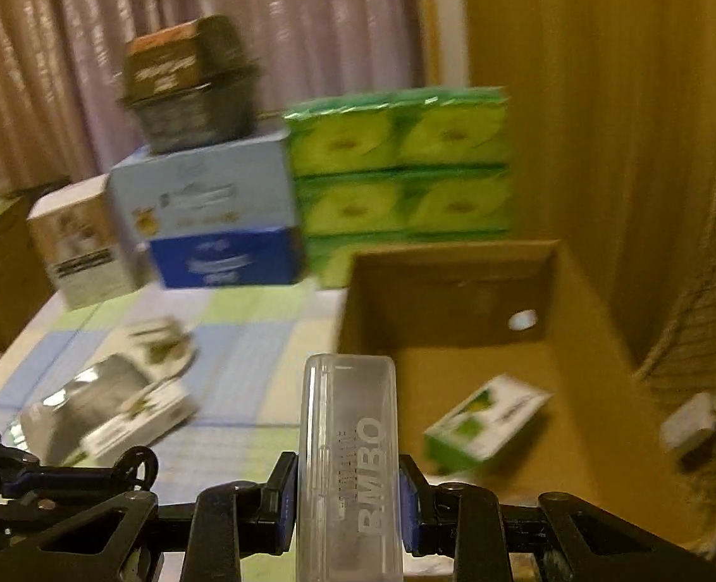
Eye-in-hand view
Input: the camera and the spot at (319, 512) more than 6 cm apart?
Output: yes
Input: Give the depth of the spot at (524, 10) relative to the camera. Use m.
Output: From the lens, the spot at (524, 10) is about 0.60 m away.
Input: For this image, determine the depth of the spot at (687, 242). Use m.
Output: The distance from the camera to the spot at (687, 242) is 0.78 m.
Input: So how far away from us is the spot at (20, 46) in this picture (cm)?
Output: Looking through the camera, the spot at (20, 46) is about 129 cm away.
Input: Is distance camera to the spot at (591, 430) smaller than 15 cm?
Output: no
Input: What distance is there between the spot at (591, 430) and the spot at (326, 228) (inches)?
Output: Measured in 3D, the distance from the spot at (591, 430) to the spot at (326, 228) is 15 in.
